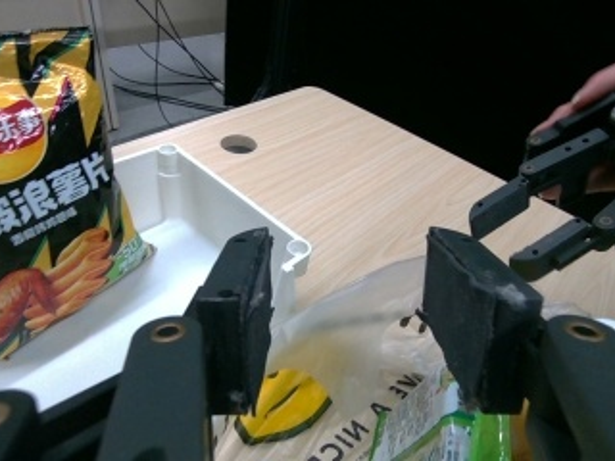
Prompt: Is the surface at 362,200 more than 30 cm from where the picture was taken?
Response: yes

Prompt: Is the surface at 93,296 more than 50 cm from where the picture was taken?
Response: no

Prompt: Is the surface at 454,183 more than 84 cm from where the picture was taken?
Response: no

Prompt: Is the surface at 56,141 more than 20 cm from where the picture was taken?
Response: yes

Prompt: Is the surface at 148,337 more than 20 cm from where the picture was taken?
Response: no

Prompt: Is the surface at 24,210 more than 10 cm from where the picture was taken?
Response: yes

Prompt: the camera and the surface at 408,292 more than 20 cm apart?
Response: yes

